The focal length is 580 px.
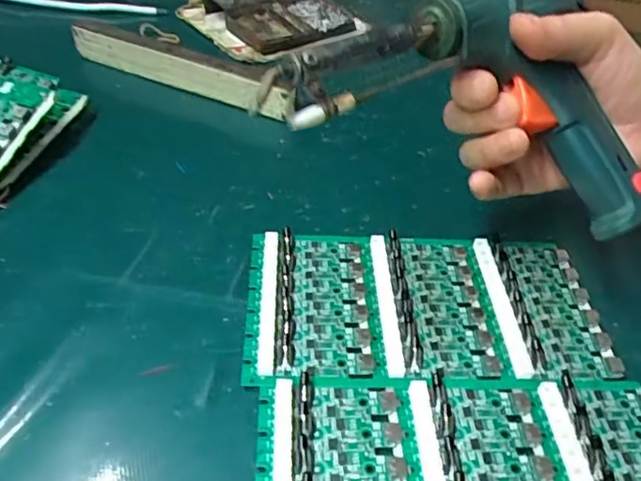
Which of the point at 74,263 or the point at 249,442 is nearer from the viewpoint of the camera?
the point at 249,442

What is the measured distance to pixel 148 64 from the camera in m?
0.467

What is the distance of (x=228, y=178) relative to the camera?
1.283ft

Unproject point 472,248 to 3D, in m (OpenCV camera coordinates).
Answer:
(0.092, 0.005, 0.349)

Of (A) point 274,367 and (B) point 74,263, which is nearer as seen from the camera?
(A) point 274,367

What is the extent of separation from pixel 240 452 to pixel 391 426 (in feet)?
0.223

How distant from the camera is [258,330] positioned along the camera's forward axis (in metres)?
0.294

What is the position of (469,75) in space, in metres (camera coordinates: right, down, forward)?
(0.071, -0.079, 0.276)

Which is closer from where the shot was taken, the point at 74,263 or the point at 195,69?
the point at 74,263

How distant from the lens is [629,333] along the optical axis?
0.313 m

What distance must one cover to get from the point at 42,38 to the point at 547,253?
43.4 centimetres

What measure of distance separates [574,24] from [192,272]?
23.2 centimetres

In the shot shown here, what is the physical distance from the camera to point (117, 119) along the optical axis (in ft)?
1.431

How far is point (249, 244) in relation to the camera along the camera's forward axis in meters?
0.345

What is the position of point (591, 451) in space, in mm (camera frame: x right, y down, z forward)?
(120, 93, 255)

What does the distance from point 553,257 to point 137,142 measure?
29.5cm

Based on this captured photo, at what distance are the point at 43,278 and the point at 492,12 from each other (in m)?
0.266

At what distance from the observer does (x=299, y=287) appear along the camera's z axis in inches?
12.56

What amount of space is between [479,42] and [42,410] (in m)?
0.257

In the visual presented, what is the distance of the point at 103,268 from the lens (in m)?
0.323

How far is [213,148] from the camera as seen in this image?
42.1 centimetres

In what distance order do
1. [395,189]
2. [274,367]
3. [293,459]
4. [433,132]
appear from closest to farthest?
1. [293,459]
2. [274,367]
3. [395,189]
4. [433,132]

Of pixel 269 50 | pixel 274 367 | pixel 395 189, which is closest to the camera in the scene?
pixel 274 367
